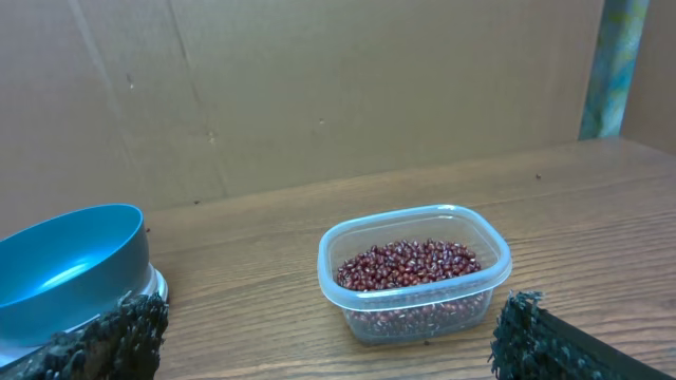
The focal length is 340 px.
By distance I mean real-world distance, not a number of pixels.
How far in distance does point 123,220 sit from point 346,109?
36.8cm

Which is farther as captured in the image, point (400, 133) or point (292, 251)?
point (400, 133)

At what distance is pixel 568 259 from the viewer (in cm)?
36.0

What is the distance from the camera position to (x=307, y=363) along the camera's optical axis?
11.58 inches

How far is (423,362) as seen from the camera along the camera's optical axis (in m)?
0.279

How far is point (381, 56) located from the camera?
0.552m

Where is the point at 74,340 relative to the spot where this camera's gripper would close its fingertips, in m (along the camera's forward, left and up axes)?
(-0.030, 0.050, 0.006)

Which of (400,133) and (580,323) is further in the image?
(400,133)

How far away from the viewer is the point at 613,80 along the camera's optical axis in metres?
0.593

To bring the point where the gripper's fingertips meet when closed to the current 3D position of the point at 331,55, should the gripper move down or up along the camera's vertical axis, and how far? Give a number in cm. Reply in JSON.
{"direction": "up", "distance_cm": 24.6}

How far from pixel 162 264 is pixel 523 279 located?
1.450 feet

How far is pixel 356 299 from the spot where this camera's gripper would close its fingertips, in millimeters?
169

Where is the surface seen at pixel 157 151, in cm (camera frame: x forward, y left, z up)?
(59.2, 30.7, 6.4)

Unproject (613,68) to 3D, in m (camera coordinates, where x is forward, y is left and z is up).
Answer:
(0.584, -0.477, 0.207)

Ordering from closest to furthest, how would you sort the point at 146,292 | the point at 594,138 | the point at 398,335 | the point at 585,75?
the point at 398,335
the point at 146,292
the point at 585,75
the point at 594,138

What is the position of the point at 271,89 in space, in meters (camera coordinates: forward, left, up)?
(0.562, 0.104, 0.162)

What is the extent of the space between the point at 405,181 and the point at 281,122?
0.233 m

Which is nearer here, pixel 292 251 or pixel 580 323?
pixel 580 323

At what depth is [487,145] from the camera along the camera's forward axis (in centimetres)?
63.0

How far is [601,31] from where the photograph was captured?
559 mm

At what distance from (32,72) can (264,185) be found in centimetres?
39.5

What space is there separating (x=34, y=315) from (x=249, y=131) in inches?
15.15

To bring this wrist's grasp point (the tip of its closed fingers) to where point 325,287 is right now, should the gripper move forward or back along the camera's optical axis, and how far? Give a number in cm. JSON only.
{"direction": "forward", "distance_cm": 17.7}

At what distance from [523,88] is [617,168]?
191 millimetres

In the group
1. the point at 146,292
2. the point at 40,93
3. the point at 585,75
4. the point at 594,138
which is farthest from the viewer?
the point at 594,138

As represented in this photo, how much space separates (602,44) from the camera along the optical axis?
0.569m

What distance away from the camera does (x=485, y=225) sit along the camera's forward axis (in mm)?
311
